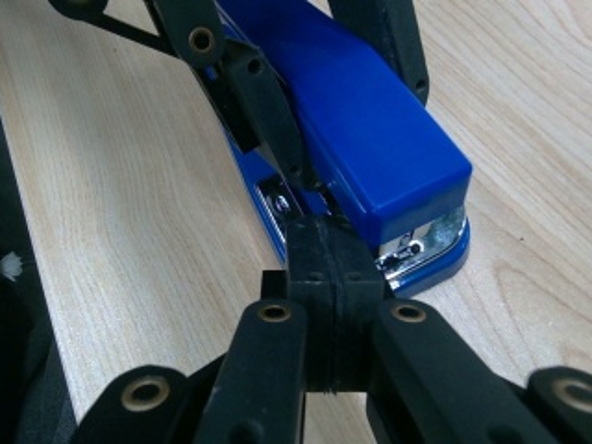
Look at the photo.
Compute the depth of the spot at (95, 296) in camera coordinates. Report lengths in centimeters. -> Roughly 13.2 cm from the viewpoint.
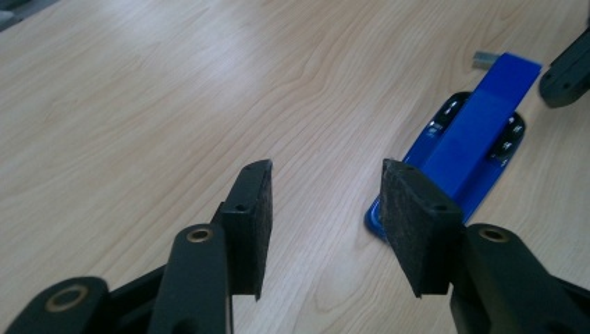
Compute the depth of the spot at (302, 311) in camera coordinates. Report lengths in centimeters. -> Roughly 17.0 cm from the viewpoint.
